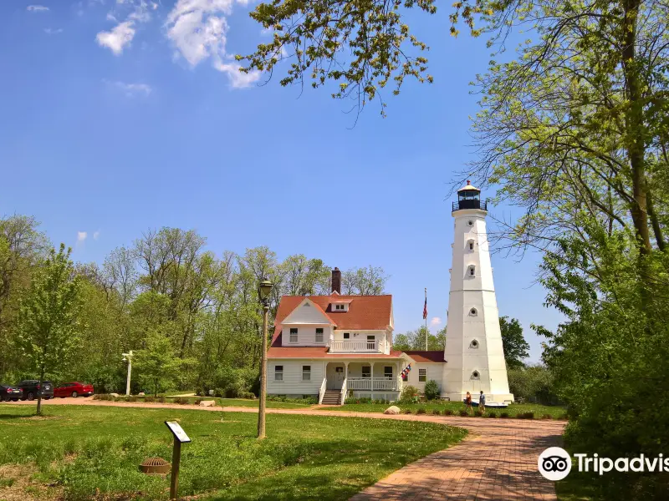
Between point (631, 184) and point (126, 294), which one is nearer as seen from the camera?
point (631, 184)

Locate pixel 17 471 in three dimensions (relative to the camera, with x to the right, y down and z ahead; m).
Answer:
(-5.51, 3.84, 9.20)

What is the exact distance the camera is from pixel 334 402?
3492 cm

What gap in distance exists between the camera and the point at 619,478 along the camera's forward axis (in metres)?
7.54

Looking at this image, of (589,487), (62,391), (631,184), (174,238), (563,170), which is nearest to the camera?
(589,487)

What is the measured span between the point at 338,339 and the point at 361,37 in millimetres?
32704

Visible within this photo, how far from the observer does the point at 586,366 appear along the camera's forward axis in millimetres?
10155

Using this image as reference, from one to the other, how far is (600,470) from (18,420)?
60.3 feet

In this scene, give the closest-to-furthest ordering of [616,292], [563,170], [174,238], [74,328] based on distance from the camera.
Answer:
[616,292], [563,170], [74,328], [174,238]

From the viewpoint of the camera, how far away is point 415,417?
25783mm

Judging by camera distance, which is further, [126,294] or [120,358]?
[126,294]

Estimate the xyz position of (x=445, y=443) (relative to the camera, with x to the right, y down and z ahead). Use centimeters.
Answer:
(319, 557, 1487)

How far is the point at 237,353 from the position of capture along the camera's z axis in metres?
44.7

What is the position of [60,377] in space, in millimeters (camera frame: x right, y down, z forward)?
(-11280, 5260, 21775)

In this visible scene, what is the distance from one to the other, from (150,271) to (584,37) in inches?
1826

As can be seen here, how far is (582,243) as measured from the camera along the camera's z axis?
10929 mm

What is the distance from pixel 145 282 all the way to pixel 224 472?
4295cm

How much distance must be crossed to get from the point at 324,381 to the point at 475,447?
22.8 metres

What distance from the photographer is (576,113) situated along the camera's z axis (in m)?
8.69

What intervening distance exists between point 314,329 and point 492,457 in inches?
1095

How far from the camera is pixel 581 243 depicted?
10.9m

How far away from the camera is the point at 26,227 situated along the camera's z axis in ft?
143

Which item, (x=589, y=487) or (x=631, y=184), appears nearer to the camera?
(x=589, y=487)
